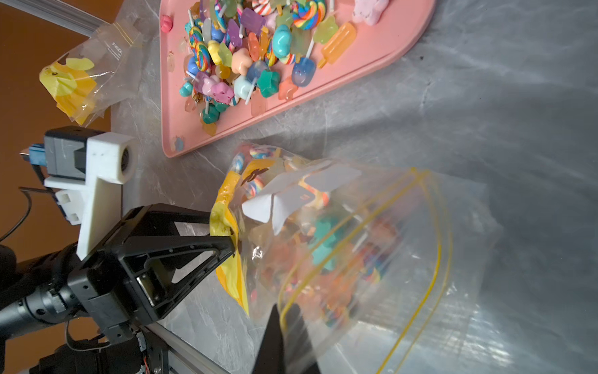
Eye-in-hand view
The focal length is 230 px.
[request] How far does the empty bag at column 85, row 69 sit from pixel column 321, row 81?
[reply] It's about 18.7 in.
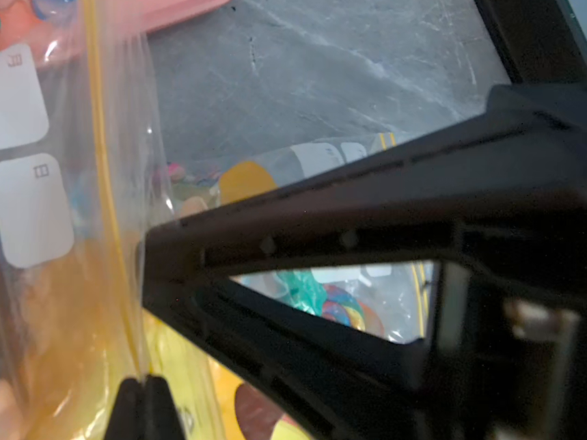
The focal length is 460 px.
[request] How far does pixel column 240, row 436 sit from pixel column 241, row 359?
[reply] It's about 2.7 in.
